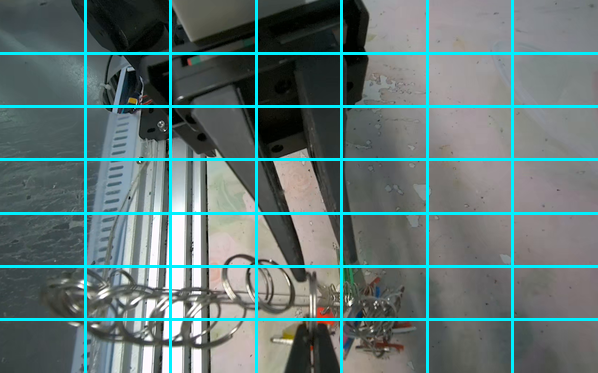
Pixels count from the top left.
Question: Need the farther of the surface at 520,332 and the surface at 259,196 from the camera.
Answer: surface at 520,332

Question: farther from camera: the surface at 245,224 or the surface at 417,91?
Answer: surface at 417,91

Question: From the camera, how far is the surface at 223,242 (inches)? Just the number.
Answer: 10.7

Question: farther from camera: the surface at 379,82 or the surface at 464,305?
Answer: surface at 379,82

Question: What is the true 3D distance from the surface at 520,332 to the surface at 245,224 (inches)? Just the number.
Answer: 11.1

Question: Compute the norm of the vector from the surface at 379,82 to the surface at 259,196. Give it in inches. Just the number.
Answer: 12.0

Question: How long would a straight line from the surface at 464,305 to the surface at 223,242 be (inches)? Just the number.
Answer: 9.8

